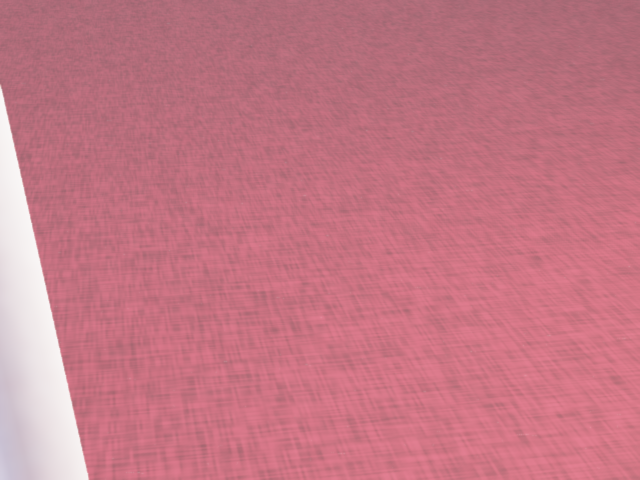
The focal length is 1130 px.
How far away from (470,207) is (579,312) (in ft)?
1.249

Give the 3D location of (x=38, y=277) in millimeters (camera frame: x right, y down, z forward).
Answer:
(-117, 16, 468)

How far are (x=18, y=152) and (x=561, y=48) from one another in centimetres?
145.8

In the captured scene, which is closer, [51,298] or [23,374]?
[23,374]

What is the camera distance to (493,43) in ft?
9.353

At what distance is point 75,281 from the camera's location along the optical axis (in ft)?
4.482

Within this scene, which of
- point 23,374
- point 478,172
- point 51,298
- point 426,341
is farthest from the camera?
point 478,172

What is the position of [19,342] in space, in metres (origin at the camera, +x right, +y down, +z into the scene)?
(-0.122, 0.042, 0.457)

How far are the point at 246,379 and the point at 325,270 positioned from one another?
0.304 m

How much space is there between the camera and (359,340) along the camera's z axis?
1.214 m

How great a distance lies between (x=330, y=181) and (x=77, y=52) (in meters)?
1.195

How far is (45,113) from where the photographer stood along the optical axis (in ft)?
7.054

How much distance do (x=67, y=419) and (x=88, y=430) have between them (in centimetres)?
56.5

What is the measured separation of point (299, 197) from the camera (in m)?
1.675

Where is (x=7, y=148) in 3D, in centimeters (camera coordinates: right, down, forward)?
(-12.5, -3.7, 45.0)

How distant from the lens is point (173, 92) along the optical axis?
2321 millimetres

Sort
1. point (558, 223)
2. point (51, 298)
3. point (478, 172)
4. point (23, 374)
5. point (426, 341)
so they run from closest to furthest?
1. point (23, 374)
2. point (426, 341)
3. point (51, 298)
4. point (558, 223)
5. point (478, 172)

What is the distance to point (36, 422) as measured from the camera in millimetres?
467

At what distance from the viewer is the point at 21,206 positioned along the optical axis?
0.458 metres

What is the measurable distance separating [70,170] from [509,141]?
2.470ft

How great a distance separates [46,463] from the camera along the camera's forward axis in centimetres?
47.3
